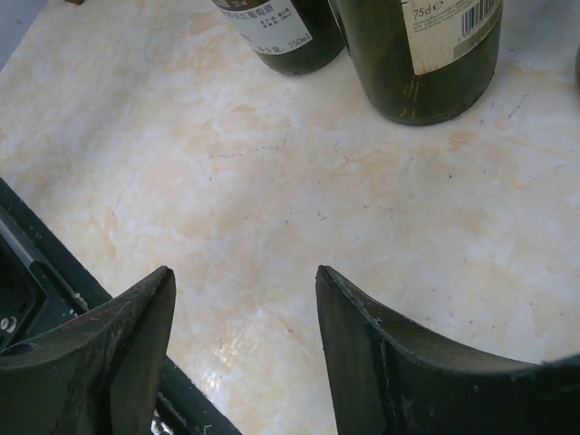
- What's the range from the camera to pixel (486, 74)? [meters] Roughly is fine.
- The depth is 0.22 meters.
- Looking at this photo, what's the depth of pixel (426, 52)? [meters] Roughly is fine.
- Depth: 0.18 meters.
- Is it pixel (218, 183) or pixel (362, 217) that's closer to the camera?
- The closer one is pixel (362, 217).
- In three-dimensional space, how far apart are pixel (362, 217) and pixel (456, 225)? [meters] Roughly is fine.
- About 0.05 meters apart.
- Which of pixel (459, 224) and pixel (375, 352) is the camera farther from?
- The farther one is pixel (459, 224).
